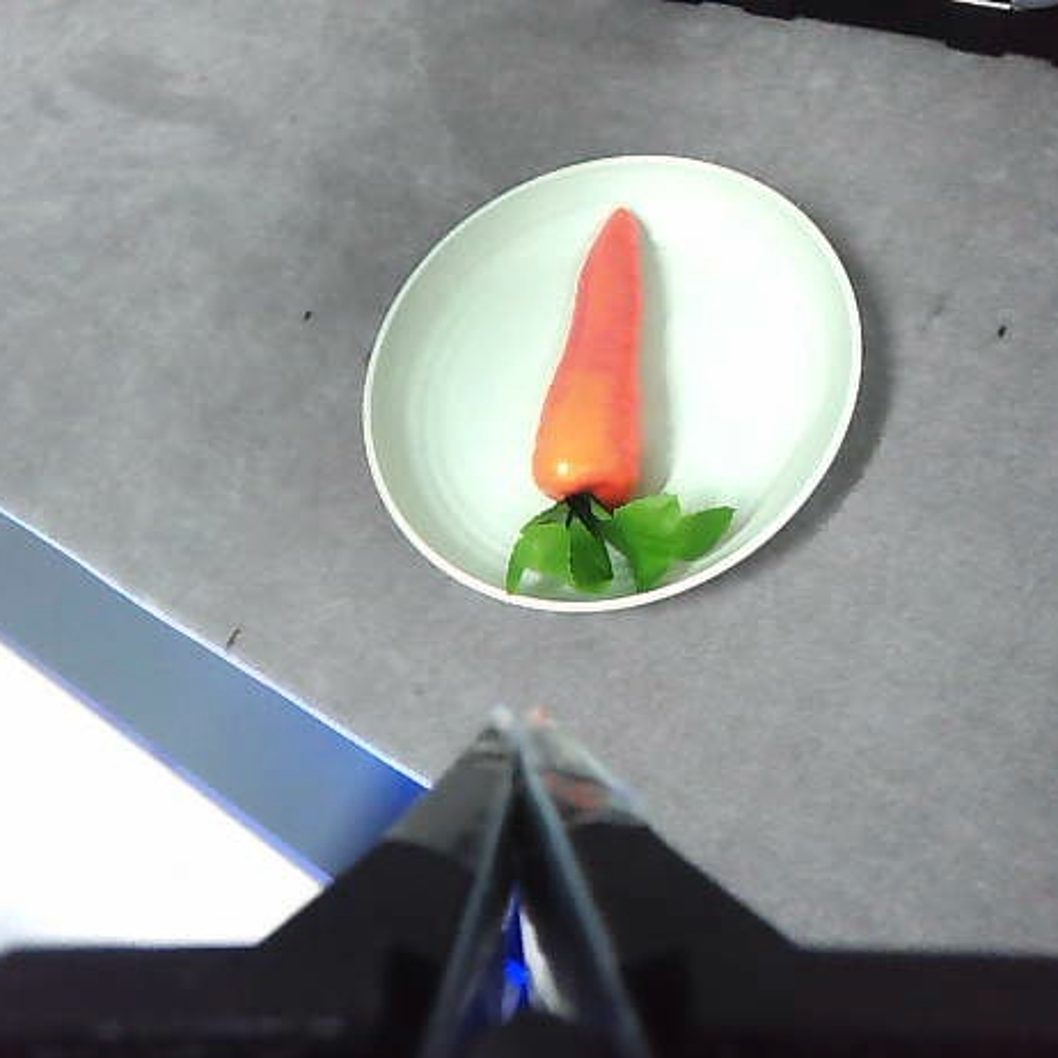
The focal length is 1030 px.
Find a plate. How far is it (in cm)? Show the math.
Pixel: (754, 333)
Edges: (382, 498), (841, 269)
Span in pixels = sqrt((841 - 382)^2 + (498 - 269)^2) = 513 px
True span ≈ 19.9 cm
Depth = focal length * true span / span in pixels = 1030 * 19.9 / 513 = 40.0 cm
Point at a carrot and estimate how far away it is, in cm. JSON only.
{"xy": [589, 440], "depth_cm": 38.3}
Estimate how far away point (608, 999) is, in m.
0.08
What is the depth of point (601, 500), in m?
0.39
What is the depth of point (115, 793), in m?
0.44
